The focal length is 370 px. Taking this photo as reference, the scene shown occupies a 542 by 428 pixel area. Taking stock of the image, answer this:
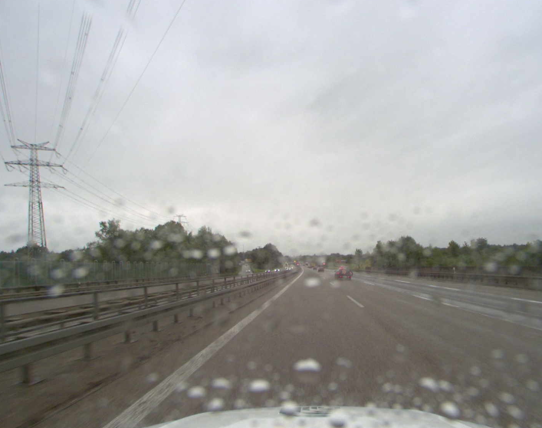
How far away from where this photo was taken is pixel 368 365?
5524mm

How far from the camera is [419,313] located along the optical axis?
11.7 m

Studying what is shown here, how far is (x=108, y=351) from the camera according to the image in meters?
6.87

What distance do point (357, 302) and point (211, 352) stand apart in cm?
1084

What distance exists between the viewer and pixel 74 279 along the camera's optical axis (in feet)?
136

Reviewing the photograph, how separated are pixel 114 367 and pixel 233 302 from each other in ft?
36.5

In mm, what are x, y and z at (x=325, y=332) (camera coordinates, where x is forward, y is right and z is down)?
(8699, 1347, 2850)

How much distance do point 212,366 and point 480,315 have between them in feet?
30.3

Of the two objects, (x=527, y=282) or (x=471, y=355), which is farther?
(x=527, y=282)

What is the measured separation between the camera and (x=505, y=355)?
5.76 meters

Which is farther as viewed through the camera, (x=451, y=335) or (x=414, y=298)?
(x=414, y=298)

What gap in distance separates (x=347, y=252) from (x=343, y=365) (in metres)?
38.3

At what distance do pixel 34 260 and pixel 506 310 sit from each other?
38.1m

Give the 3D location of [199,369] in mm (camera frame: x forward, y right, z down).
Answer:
(5580, -1086, 2370)

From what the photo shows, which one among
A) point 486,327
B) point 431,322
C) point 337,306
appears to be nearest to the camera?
point 486,327

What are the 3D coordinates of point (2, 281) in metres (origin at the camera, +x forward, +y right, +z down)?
(32.25, -21.84, 5.64)

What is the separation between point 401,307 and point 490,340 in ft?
21.9

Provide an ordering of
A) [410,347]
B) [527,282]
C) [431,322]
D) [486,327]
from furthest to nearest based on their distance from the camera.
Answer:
[527,282] → [431,322] → [486,327] → [410,347]

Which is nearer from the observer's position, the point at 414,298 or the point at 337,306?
the point at 337,306

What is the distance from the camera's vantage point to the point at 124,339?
7.52 metres

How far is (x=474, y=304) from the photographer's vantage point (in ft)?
47.6

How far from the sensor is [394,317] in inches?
425

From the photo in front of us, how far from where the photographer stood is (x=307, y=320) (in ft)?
35.2
